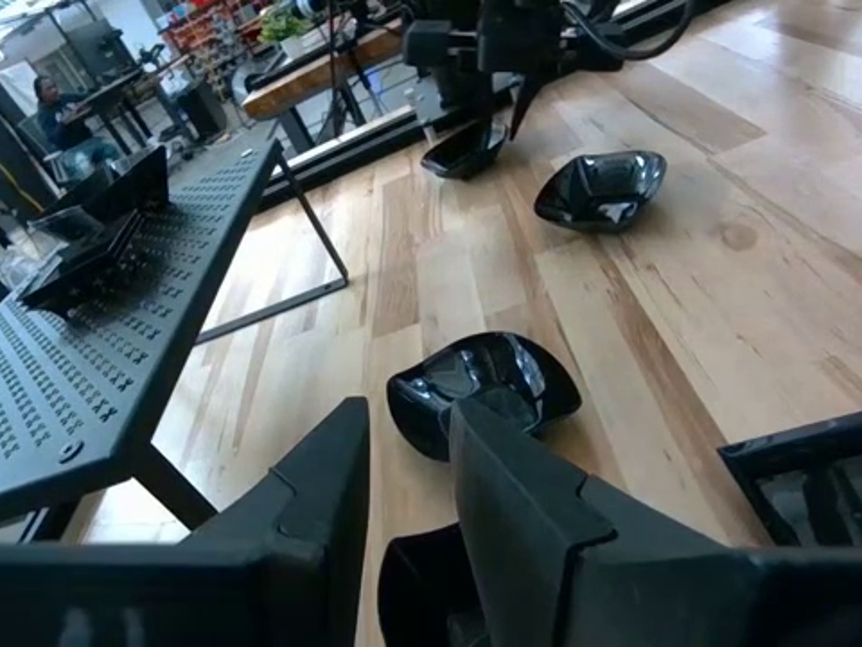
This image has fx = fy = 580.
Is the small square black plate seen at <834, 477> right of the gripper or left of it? Right
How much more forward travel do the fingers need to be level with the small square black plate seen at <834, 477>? 3 in
